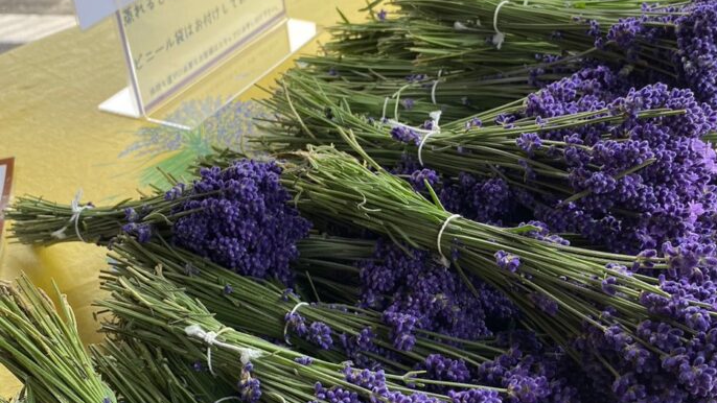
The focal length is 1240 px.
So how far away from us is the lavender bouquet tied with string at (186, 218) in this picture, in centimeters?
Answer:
74.8
